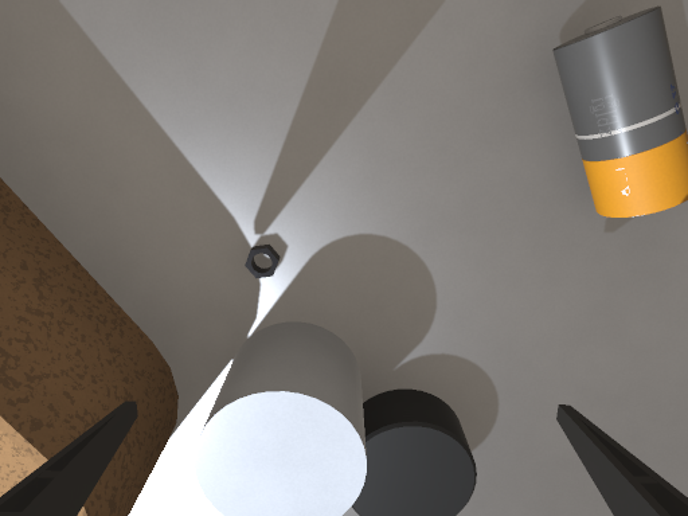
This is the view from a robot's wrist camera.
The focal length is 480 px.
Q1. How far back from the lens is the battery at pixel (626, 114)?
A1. 124 millimeters

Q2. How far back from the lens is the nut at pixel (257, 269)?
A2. 159 millimeters

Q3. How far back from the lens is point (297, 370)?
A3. 137 millimeters

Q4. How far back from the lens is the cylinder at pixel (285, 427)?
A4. 129 millimeters

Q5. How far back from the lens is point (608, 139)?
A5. 129 millimeters

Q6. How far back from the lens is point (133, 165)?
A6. 152 millimeters

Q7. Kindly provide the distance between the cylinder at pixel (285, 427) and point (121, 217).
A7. 86 millimeters

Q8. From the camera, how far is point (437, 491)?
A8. 162 millimeters

